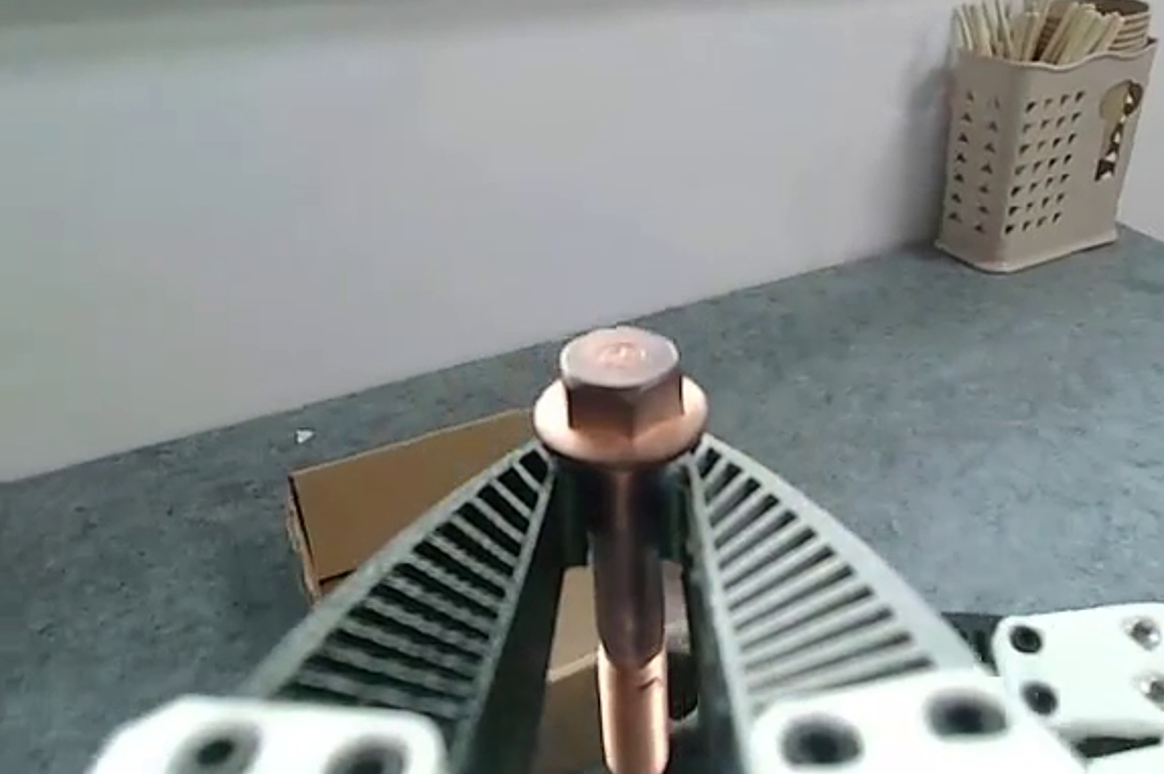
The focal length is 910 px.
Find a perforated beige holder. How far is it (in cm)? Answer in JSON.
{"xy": [1039, 150], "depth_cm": 67.5}
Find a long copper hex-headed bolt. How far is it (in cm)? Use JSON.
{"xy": [619, 414], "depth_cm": 11.9}
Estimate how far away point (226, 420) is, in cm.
51.9
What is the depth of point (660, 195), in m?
0.60
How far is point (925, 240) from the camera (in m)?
0.74
